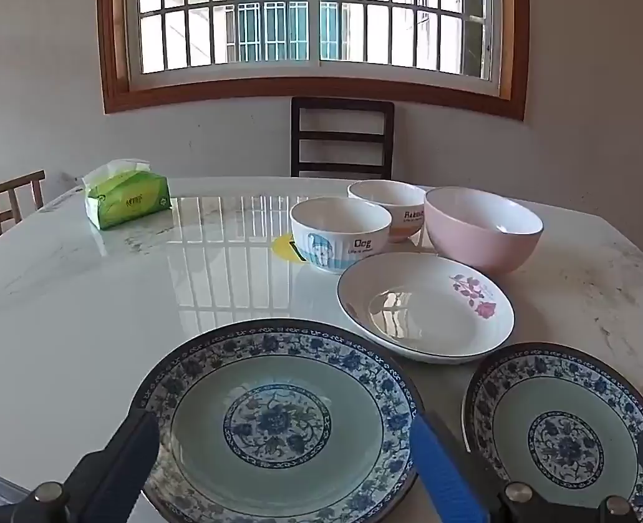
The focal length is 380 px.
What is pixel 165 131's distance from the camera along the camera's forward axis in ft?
4.155

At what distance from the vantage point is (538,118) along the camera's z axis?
1237 millimetres

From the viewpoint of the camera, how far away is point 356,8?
126.7 centimetres

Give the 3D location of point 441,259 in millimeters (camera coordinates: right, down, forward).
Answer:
(142, -4, 435)

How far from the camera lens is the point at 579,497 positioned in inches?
7.41

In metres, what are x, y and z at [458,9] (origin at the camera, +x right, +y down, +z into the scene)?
(0.581, -1.044, 1.249)

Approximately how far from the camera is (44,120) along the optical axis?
1.203m

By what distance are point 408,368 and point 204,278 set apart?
0.294 meters

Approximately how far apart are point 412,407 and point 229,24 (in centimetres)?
155.0

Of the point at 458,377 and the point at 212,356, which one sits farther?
the point at 458,377

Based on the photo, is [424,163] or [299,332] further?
[424,163]

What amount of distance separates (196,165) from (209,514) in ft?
4.285

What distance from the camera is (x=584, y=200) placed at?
1351 millimetres

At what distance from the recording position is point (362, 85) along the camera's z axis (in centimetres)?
127.2

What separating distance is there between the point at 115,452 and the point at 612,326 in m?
0.536

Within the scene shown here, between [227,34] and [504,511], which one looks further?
[227,34]

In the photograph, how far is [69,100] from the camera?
3.877ft

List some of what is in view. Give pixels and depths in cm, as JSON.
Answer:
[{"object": "green tissue pack", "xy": [128, 200], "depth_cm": 62.6}, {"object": "pink bowl", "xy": [483, 238], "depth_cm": 41.0}, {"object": "large blue-and-white floral plate", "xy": [280, 437], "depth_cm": 24.7}]
